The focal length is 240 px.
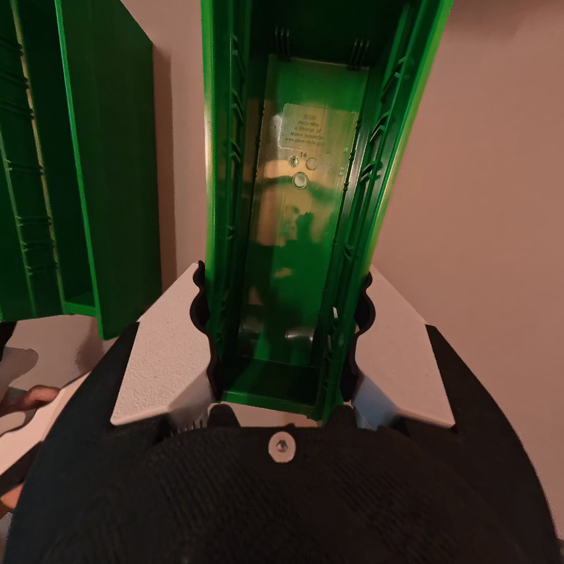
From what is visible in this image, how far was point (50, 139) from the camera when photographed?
22.8cm

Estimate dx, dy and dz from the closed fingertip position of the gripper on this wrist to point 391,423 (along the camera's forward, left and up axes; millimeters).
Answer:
(-90, -29, -52)

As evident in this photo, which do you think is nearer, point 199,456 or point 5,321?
point 199,456

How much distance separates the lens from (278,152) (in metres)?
0.181

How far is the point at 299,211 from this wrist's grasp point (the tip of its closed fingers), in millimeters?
60

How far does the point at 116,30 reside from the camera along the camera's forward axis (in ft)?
0.607

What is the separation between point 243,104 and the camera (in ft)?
0.464

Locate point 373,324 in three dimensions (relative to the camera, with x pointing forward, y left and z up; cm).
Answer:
(8.6, -3.3, -1.6)

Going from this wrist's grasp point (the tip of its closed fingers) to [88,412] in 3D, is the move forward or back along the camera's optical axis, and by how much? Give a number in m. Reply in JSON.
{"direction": "back", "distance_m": 0.094}

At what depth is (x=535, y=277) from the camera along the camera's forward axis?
0.236m

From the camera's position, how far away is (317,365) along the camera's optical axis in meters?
0.211

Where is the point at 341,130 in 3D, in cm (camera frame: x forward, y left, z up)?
(17.6, -4.4, 11.2)

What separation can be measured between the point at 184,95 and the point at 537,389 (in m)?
0.493

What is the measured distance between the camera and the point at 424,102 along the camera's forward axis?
0.212 meters

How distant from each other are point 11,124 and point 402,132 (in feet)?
1.006

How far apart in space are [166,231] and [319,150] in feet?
0.644

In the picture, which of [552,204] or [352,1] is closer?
[352,1]

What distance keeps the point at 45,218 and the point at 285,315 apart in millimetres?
260

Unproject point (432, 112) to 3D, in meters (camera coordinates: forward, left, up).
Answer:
(0.213, -0.136, 0.153)

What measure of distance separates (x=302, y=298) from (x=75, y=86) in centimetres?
22.2

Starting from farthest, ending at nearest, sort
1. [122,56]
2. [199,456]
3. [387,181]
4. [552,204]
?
[552,204] > [122,56] > [387,181] > [199,456]

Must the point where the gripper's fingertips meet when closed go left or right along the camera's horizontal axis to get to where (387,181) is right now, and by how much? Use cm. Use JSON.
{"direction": "right", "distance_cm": 4.8}

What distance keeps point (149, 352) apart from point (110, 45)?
24.8 centimetres

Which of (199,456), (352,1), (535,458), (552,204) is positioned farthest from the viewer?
(535,458)

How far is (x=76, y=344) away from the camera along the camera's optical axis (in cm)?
34.5

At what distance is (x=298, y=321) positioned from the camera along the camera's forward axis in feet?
0.726

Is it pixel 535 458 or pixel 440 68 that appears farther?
pixel 535 458
